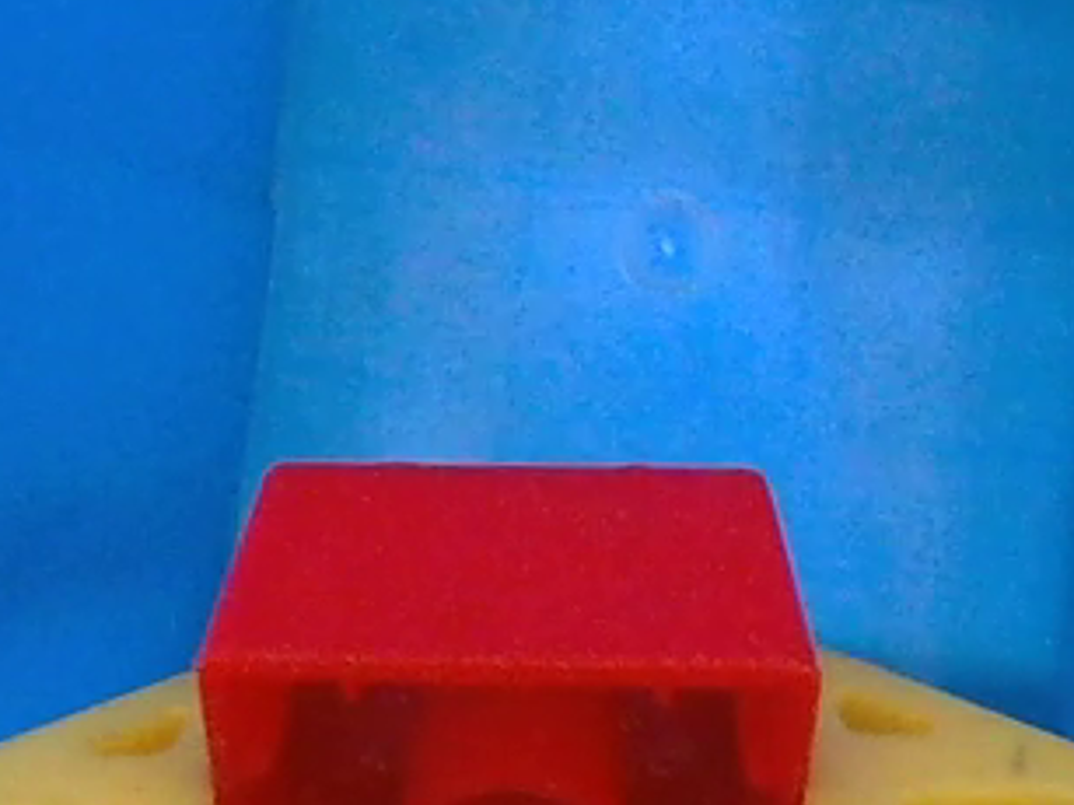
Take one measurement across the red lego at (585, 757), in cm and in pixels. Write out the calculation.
Physical size ≈ 2.9 cm
Edges: (215, 757), (809, 757)
Size in pixels = 809 - 215 = 594 px
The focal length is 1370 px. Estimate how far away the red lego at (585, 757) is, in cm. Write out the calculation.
Distance from the camera = focal length × physical size / size in pixels = 1370 × 2.9 / 594 = 6.7 cm
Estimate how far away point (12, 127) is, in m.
0.139
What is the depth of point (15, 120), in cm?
14.0
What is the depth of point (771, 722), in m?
0.066
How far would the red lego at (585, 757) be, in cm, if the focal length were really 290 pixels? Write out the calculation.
Distance from the camera = focal length × physical size / size in pixels = 290 × 2.9 / 594 = 1.4 cm
